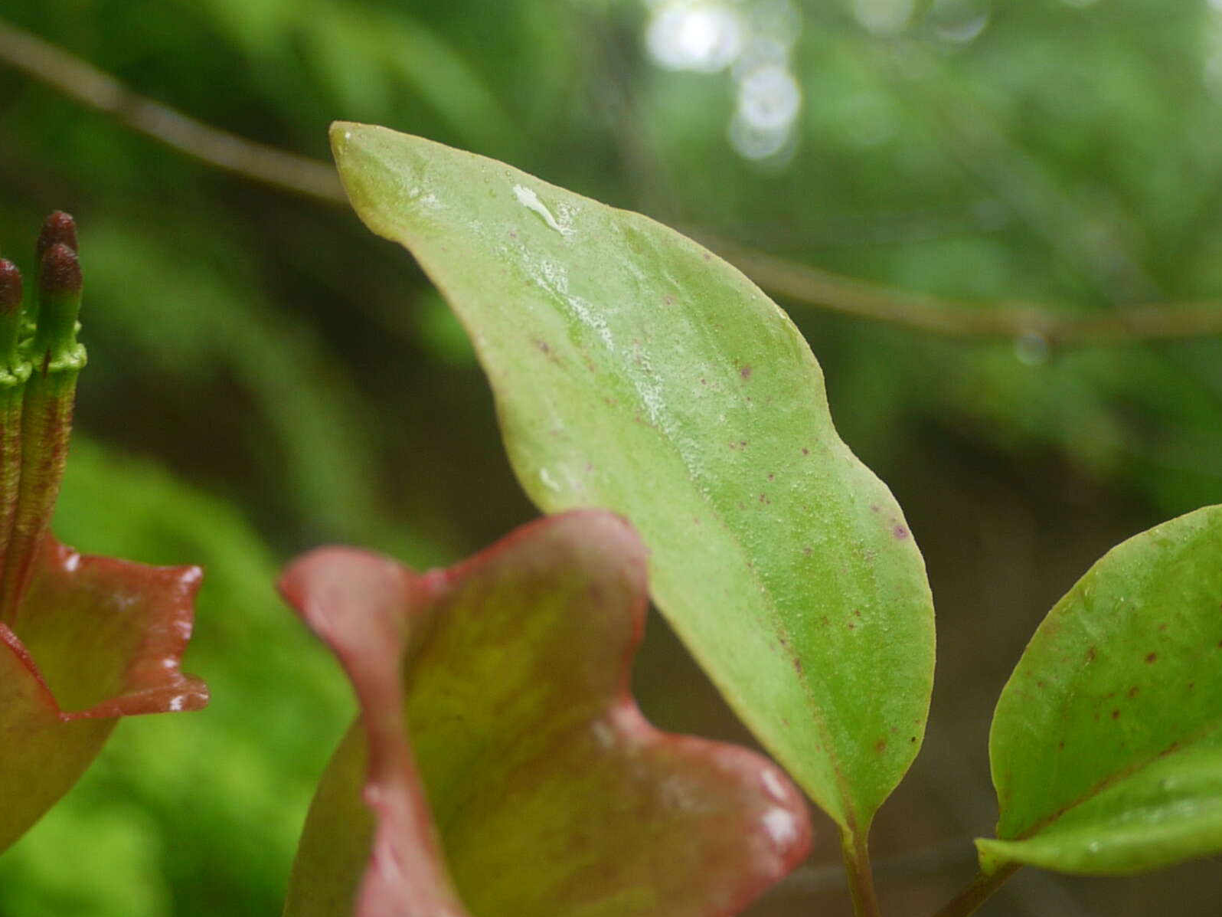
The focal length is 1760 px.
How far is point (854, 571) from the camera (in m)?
0.073
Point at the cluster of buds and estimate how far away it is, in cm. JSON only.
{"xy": [11, 610], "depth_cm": 7.7}
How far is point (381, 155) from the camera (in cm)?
6.7
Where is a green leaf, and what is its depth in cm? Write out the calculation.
Location: (684, 449)
Edge pixels: (347, 125), (917, 746)
Apparent size = sqrt((917 - 347)^2 + (746 - 125)^2) = 843 px
Physical size: about 3.4 cm
Distance from the camera = focal length * physical size / apparent size = 1760 * 3.4 / 843 = 7.1 cm
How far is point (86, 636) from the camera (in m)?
0.078
